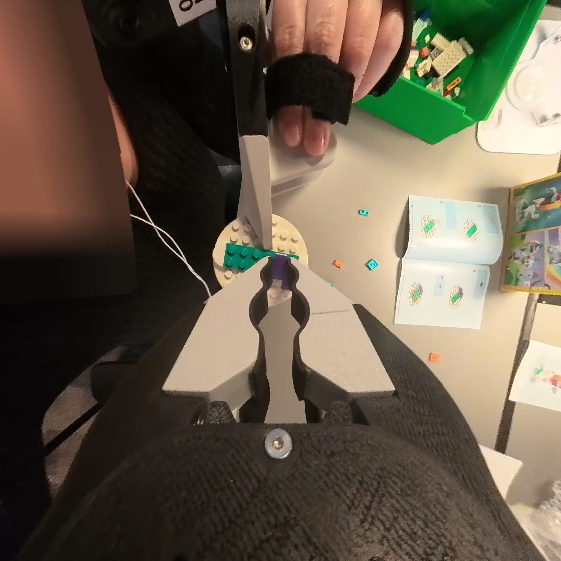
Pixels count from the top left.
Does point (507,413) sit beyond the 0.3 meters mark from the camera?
Yes
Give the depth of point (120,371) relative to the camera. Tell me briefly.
Depth: 0.53 meters.
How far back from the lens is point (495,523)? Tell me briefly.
Looks like 0.04 meters.
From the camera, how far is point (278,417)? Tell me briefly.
0.46 meters.
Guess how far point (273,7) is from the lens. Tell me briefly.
Estimated at 0.12 meters.
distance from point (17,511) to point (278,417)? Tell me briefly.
Estimated: 0.36 meters.
